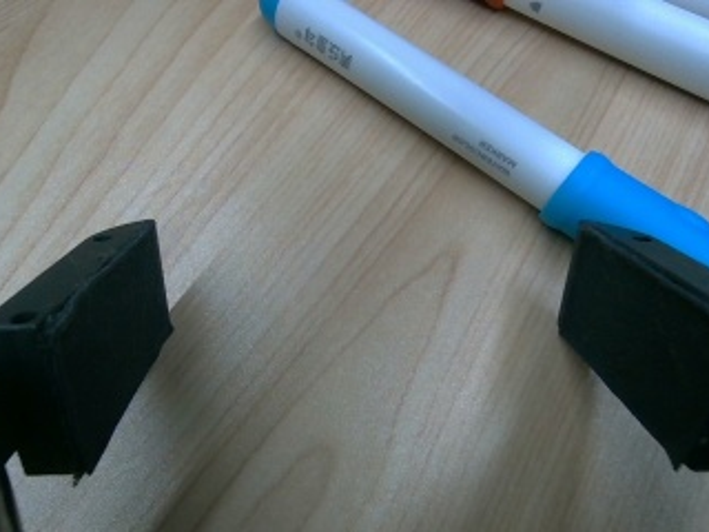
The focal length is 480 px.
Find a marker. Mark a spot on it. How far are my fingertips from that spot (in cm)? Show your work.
Where the fingertips would meet: pixel (356, 245), depth ≈ 10.8 cm
Marker: pixel (568, 182), depth ≈ 9.7 cm
Forward = object depth - fingertip depth = 9.7 - 10.8 = -1.1 cm
Right of the fingertips ≈ 4.2 cm
Down from the fingertips ≈ -1.2 cm
Distance = √(forward² + right² + down²) = √((-1.1)² + 4.2² + (-1.2)²) = 4.5 cm
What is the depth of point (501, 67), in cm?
12.8
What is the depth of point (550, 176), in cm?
9.8
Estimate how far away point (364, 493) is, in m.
0.087
